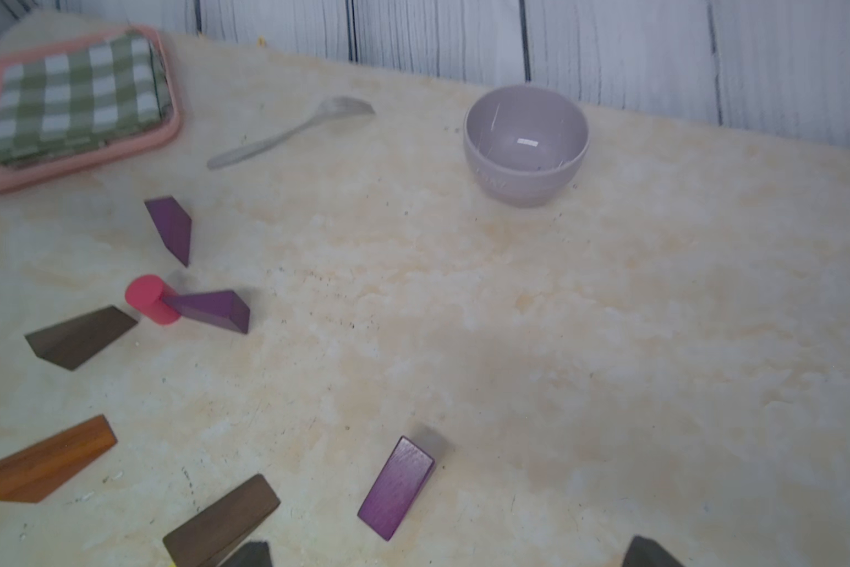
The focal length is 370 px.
Operator: Along the line the hand is pointing, how far ahead of the fingertips does the lilac bowl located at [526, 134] lie?
Robot: 35.0 cm
Operator: In order to align with the lilac bowl, should the arm translate left or right?
Robot: right
Operator: I need to center on the pink cylinder. Shift left or right?
Robot: left
Operator: Robot, how far forward along the approach axis is the pink cylinder from your fingertips?
Robot: 21.8 cm
